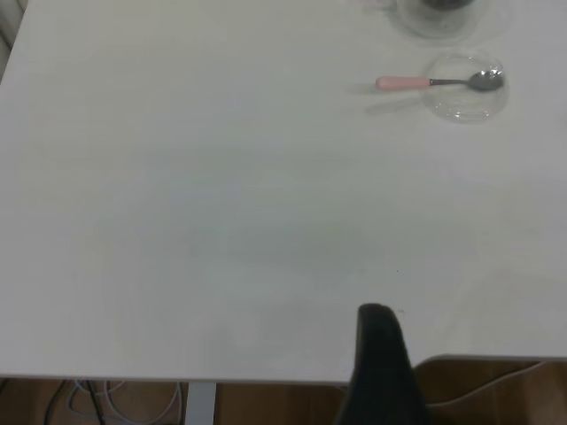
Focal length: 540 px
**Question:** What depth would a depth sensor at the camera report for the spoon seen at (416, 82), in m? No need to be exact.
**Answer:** 0.57 m.

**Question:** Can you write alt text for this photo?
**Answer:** A mostly empty white table seen from above, with a pink-handled spoon on a clear saucer near a partly visible cup.

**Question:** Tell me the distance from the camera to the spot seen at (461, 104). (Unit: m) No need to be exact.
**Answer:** 0.56 m.

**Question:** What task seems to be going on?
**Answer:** It looks like a robot or hand-held gripper is handling or arranging tableware on a white table.

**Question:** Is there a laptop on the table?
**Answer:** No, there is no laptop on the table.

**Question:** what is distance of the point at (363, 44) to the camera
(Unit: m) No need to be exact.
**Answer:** 0.60 m.

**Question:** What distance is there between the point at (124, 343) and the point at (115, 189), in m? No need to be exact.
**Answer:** 0.15 m.

